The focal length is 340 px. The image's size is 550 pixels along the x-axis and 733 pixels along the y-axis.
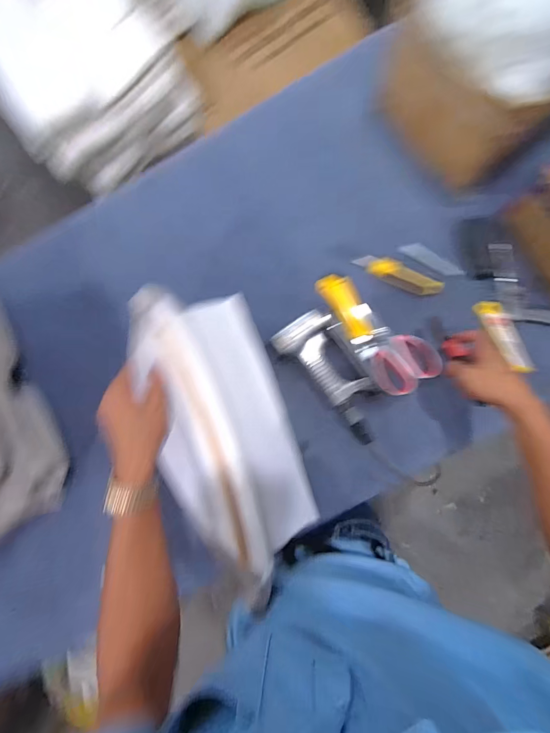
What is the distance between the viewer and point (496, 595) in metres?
1.217

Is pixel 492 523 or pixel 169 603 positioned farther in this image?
pixel 492 523

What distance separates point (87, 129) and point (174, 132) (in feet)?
0.890

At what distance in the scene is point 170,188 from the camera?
731mm

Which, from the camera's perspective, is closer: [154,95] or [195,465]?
[195,465]

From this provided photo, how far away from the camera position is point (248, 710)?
23.6 centimetres

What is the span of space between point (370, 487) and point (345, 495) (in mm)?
52

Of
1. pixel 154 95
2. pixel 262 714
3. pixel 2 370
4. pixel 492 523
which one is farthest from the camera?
pixel 492 523

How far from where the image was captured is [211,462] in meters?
0.439

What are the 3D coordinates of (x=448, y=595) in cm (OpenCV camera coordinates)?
(62.4, 82.3, 122.5)

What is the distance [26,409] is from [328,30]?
5.499 feet

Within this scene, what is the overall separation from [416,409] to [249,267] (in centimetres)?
52.8

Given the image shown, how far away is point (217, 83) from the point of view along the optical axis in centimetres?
132.6

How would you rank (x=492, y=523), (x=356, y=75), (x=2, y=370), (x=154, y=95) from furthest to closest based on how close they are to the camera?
(x=492, y=523) → (x=154, y=95) → (x=356, y=75) → (x=2, y=370)

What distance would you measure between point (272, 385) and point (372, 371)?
0.224 meters

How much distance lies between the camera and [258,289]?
89.2cm

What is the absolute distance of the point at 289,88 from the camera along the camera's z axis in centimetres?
72.5

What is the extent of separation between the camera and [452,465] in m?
1.331

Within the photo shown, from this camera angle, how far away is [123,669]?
1.109 feet

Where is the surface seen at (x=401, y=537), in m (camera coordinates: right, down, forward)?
(0.482, 0.650, 1.294)

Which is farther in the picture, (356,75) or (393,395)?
(356,75)

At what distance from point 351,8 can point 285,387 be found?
156.4 cm

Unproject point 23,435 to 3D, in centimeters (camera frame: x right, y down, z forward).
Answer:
(-43.2, 11.9, 58.5)
